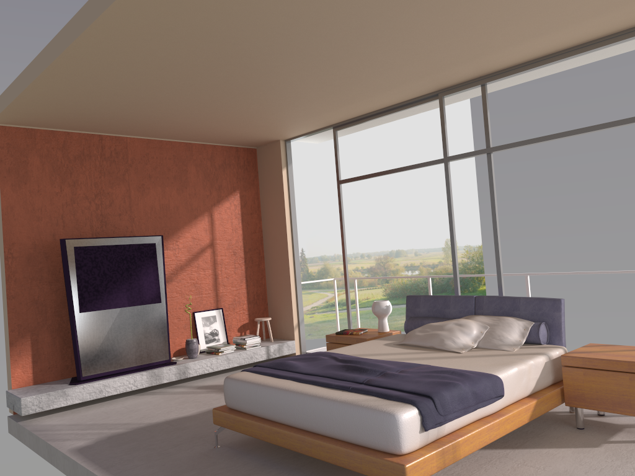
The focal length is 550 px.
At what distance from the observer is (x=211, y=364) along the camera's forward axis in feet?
22.7

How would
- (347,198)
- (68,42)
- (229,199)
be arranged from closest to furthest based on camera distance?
(68,42)
(229,199)
(347,198)

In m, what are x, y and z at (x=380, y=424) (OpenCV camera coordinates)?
(0.36, 1.06, 3.14)

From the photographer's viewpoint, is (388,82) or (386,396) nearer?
(386,396)

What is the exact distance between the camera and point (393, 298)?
81.8 ft

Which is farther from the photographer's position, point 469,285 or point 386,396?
point 469,285

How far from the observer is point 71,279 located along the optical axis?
6003 mm

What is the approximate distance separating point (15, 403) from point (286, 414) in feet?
11.3

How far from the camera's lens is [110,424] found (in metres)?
5.27

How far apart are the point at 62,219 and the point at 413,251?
65.9 feet

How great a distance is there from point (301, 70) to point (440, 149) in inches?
836

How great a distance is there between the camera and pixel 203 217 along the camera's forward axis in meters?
7.65

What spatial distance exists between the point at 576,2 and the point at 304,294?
2133cm

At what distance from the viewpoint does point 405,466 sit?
2.96m

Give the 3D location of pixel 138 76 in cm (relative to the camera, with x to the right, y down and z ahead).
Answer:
(-158, -143, 486)

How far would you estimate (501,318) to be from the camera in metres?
4.85

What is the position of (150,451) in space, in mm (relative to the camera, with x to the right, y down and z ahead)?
(-1334, 1711, 4405)

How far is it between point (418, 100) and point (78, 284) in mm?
4317

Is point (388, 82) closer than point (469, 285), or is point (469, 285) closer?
point (388, 82)

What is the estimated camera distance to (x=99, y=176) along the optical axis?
22.0 feet

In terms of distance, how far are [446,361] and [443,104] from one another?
2.98 metres

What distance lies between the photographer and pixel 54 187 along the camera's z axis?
20.9 ft

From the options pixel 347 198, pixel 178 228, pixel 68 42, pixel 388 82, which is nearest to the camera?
pixel 68 42
